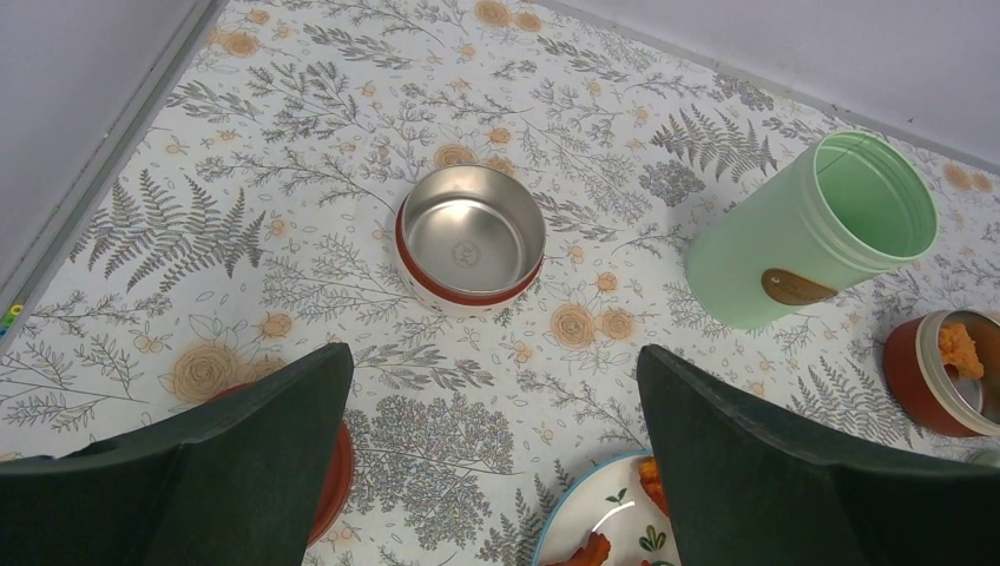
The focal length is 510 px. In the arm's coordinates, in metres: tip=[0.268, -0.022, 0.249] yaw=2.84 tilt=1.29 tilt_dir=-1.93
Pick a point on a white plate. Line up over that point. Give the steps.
White plate: pixel (609, 495)
Where the gripper would land: (423, 446)
Offset right in the picture ≈ 0.138 m
Offset up in the picture ≈ -0.033 m
Picture right, in the arm's axes = (cos(yaw), sin(yaw)) = (cos(2.84), sin(2.84)) = (-0.955, 0.297)
Picture up, in the arm's axes = (-sin(yaw), cos(yaw)) = (-0.297, -0.955)
Move = offset right · picture right + offset up · picture up = 0.138 · (-0.955, 0.297) + (-0.033) · (-0.297, -0.955) = (-0.122, 0.073) m
Target = tip + move = (0.268, -0.022) + (-0.122, 0.073) = (0.146, 0.051) m
Distance to move = √((-0.122)² + 0.073²) = 0.142 m
Already lined up (within 0.02 m)? 0.142 ≥ 0.02, so no
